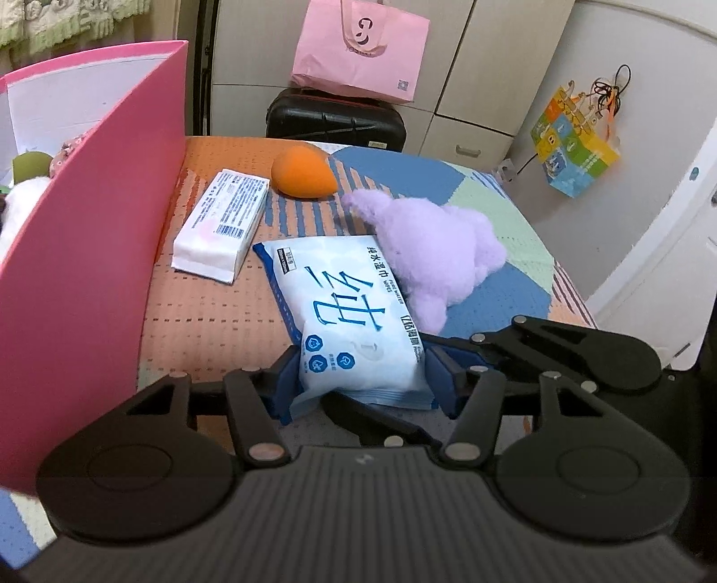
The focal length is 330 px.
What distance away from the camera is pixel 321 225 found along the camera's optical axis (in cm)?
23.9

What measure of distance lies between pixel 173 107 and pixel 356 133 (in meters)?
0.63

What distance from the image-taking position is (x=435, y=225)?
0.21m

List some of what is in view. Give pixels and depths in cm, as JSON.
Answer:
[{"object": "tall pink box", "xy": [90, 251], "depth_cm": 8.7}, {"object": "pink bag", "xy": [363, 50], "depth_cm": 68.2}, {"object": "orange soft ball", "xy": [303, 173], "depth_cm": 23.6}, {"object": "purple plush toy", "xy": [430, 251], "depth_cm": 19.5}, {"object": "black suitcase", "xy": [336, 119], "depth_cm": 73.3}, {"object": "white tissue pack", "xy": [222, 220], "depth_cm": 18.7}]

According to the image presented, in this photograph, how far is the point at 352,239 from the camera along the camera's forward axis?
0.673ft

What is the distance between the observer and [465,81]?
0.88 meters

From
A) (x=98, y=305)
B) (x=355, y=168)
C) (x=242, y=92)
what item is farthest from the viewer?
(x=242, y=92)

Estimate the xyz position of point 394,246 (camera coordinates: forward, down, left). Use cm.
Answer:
(20.0, -1.8, -1.9)

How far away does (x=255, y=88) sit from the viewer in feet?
2.68

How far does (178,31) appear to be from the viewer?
27.78 inches

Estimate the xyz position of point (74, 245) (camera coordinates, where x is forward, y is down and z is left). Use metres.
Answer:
(0.075, -0.010, 0.090)

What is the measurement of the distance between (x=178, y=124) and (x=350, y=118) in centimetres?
60.5

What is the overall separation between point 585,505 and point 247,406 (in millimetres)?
80

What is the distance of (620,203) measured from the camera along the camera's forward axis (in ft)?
2.04

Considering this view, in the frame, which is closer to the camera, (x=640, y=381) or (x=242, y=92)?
(x=640, y=381)

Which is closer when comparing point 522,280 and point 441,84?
point 522,280

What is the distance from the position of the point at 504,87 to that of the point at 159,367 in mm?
1160

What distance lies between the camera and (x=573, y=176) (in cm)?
70.1
